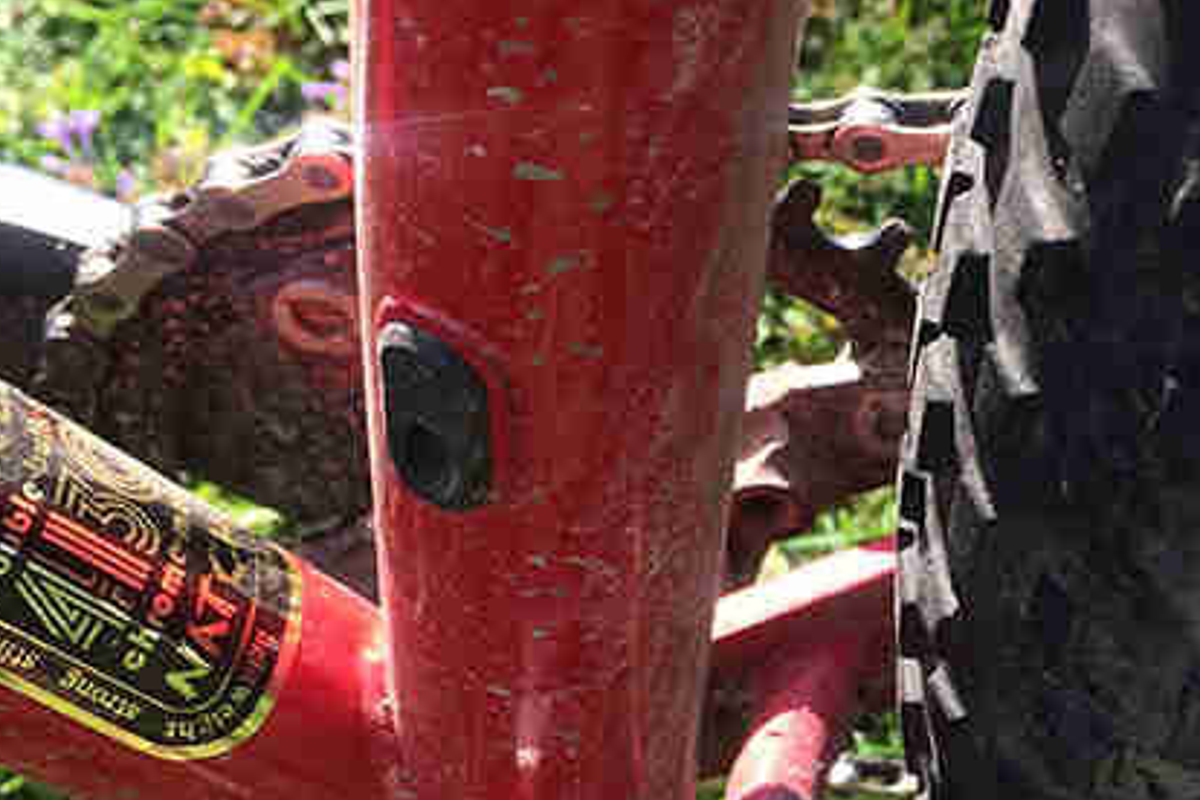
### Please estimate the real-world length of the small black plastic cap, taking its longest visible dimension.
0.020 metres

